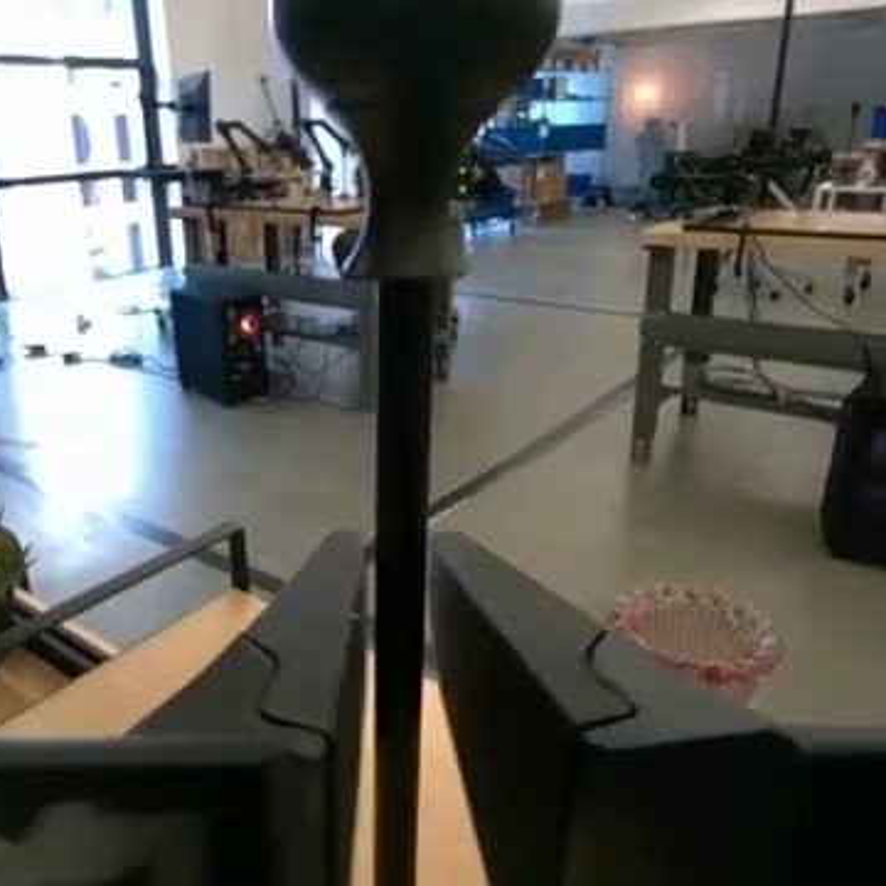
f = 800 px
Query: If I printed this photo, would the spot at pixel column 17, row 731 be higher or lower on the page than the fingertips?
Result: Lower.
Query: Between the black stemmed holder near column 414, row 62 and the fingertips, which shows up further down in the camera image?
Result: The fingertips.
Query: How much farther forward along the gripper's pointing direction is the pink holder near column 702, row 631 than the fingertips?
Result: 0.065 m.
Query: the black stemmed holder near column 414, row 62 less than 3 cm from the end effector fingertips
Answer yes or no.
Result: No.
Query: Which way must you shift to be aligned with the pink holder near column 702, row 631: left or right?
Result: Right.
